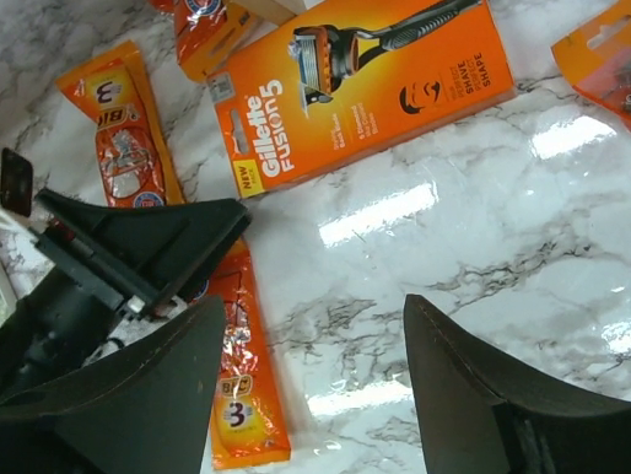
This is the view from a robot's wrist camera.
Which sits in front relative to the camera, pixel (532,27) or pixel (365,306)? Pixel (532,27).
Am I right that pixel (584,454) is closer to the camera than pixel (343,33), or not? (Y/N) Y.
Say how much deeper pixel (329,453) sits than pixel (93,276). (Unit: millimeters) 75 mm.
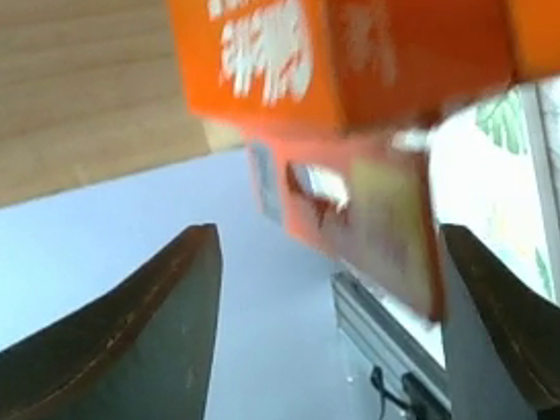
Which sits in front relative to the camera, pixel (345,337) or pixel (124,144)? Pixel (124,144).
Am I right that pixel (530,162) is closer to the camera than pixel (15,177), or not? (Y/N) N.
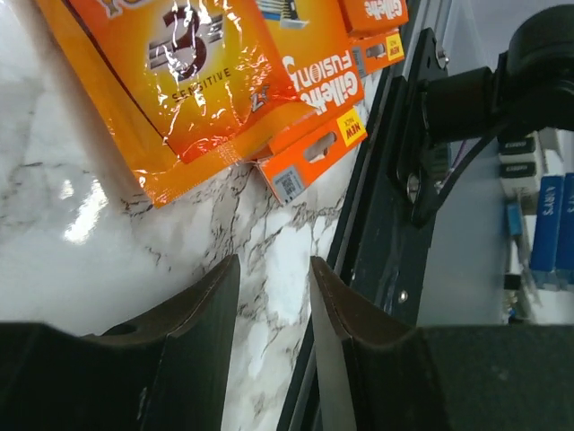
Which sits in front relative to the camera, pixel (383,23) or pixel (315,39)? Pixel (315,39).
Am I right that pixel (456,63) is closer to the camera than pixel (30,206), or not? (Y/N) N.
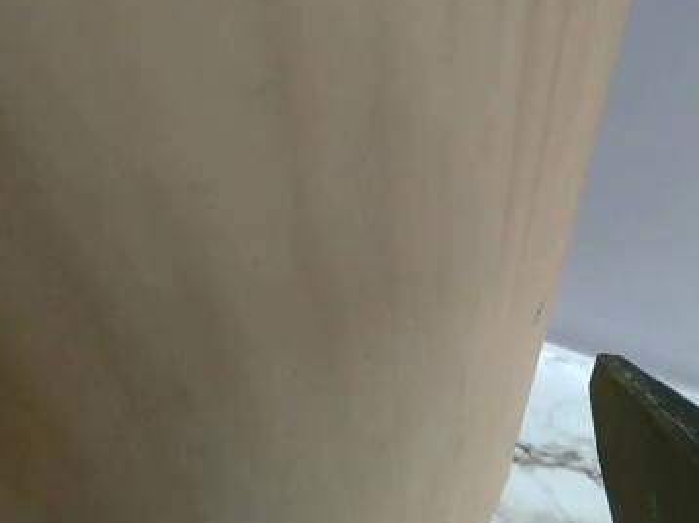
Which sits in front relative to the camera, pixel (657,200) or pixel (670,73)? Pixel (670,73).
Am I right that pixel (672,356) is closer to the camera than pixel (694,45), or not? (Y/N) N.
